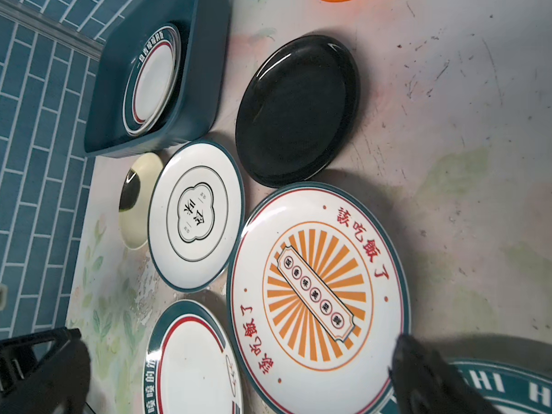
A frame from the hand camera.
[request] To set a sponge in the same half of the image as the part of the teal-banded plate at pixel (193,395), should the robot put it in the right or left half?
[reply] left
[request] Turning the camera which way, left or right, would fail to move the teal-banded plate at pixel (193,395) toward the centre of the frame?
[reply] right
